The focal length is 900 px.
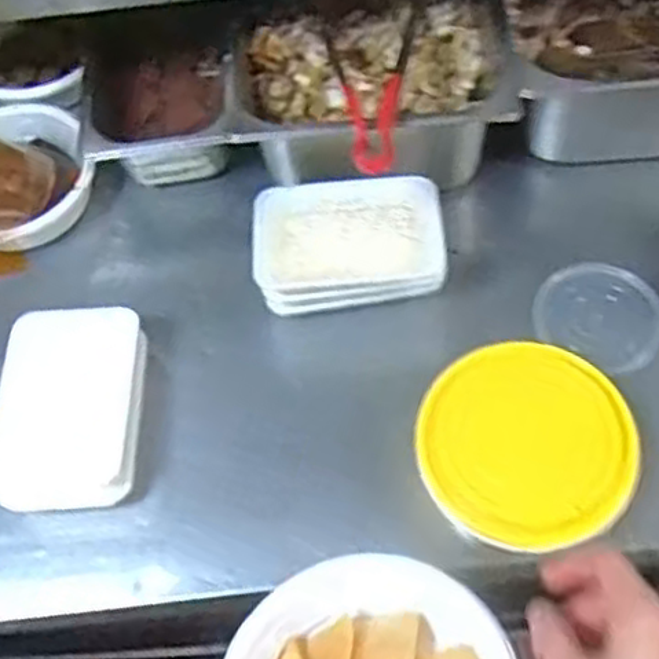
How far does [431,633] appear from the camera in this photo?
1.889ft

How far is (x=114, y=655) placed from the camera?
2.733 ft

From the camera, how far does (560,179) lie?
0.947 meters

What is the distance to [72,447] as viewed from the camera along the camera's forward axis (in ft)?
2.466

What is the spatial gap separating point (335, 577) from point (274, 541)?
0.217 metres

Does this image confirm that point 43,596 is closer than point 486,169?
Yes

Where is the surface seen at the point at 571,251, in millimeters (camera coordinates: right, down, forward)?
(268, -87, 980)

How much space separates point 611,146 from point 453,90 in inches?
6.86

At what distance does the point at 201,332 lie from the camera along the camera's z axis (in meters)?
0.878

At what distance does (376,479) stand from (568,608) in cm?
31.8

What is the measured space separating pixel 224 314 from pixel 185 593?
0.868ft

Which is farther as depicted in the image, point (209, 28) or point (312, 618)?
point (209, 28)

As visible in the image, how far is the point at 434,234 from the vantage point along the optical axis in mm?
807

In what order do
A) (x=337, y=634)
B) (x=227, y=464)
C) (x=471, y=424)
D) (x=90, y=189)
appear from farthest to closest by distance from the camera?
(x=90, y=189)
(x=227, y=464)
(x=471, y=424)
(x=337, y=634)

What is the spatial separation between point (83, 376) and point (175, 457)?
112 millimetres

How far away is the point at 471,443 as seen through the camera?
2.354ft

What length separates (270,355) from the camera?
2.850ft

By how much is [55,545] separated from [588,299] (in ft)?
1.697

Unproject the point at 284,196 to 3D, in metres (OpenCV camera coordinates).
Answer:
(-0.042, -0.125, 0.829)

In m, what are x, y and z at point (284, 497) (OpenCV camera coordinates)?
(-0.040, 0.147, 0.806)

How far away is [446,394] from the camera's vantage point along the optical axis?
2.413 ft

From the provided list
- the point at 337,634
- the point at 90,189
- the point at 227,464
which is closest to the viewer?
the point at 337,634
